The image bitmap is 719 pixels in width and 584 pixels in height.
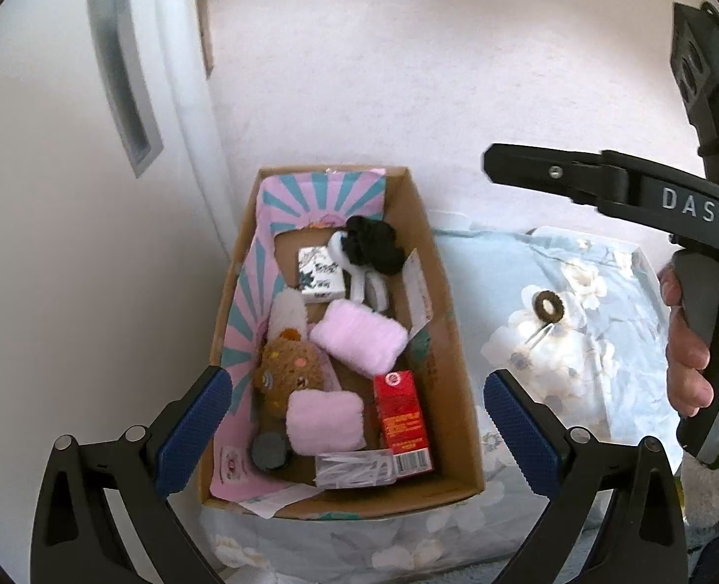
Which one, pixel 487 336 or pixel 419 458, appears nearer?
pixel 419 458

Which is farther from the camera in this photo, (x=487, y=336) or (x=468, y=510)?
(x=487, y=336)

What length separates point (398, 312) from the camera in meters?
0.353

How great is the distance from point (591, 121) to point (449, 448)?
414mm

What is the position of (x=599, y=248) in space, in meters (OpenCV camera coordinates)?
(0.426, -0.082, 0.415)

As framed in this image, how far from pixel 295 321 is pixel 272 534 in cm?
24.1

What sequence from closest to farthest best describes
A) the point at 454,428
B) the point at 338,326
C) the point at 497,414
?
1. the point at 497,414
2. the point at 454,428
3. the point at 338,326

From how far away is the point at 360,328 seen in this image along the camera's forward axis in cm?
31.5

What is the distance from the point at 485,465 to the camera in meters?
0.271

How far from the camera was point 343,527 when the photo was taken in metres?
0.237

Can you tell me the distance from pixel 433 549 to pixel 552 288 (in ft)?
1.314

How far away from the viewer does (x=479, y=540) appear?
21.7cm

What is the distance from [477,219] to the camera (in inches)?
16.43

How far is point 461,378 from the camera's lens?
0.225 metres

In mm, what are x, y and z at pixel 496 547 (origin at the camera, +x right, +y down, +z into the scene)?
(144, 264, 209)

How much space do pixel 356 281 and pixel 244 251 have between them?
0.468 feet

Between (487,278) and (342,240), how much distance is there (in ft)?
0.699

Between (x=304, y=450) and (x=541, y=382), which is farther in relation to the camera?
(x=541, y=382)

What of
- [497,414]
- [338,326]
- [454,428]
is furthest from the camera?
[338,326]

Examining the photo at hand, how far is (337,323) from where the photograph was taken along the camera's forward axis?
0.324m

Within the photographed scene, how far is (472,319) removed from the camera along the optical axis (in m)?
0.381

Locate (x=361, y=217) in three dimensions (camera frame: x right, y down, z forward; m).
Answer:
(0.003, -0.095, 0.379)

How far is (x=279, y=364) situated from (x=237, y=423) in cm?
7.4
